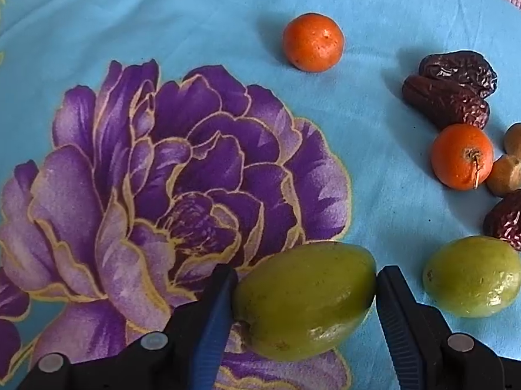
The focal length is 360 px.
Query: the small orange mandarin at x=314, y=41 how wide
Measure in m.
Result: Roughly 0.036 meters.
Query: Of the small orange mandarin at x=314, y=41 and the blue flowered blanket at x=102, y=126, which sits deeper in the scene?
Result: The small orange mandarin.
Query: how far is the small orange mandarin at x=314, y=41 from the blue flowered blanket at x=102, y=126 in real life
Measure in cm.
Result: Roughly 12.2 centimeters.
